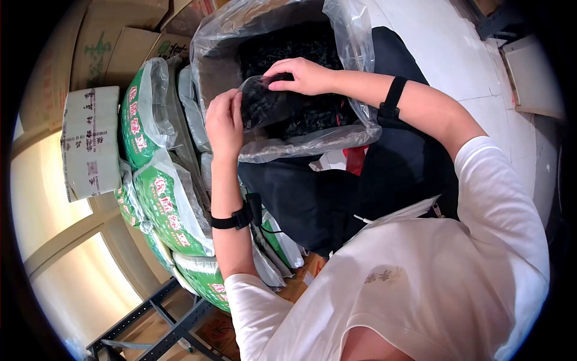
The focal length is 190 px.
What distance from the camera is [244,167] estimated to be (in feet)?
1.822

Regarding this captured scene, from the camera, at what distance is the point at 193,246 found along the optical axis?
531 millimetres

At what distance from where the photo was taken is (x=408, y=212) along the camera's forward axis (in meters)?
0.313

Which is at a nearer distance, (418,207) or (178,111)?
(418,207)

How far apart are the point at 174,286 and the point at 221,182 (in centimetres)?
144.1

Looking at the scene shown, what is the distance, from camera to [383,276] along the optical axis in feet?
0.699

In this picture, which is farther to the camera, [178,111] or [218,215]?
[178,111]

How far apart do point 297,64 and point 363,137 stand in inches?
7.39

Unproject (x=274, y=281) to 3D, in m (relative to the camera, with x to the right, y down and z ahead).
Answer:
(-0.082, 0.485, 0.775)

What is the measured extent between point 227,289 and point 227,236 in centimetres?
10.8

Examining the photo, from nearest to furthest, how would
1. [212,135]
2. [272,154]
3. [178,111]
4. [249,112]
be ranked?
[212,135]
[249,112]
[272,154]
[178,111]

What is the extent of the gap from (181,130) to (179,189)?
21.9 cm

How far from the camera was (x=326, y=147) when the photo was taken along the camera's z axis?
373 millimetres

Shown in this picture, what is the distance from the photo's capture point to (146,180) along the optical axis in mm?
539

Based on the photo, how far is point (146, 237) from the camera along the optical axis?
2.899 ft

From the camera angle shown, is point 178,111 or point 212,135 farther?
point 178,111

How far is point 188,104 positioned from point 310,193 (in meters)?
0.561

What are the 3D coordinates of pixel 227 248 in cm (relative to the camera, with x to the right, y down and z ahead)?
(-12.3, 13.1, 31.9)

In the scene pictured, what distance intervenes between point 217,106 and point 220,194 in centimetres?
15.7

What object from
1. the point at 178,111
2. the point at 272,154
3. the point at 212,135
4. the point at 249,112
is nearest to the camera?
the point at 212,135

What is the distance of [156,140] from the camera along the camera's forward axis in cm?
47.5

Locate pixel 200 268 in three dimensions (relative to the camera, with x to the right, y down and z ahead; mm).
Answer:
(-343, 336, 575)

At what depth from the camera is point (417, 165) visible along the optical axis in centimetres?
30.7
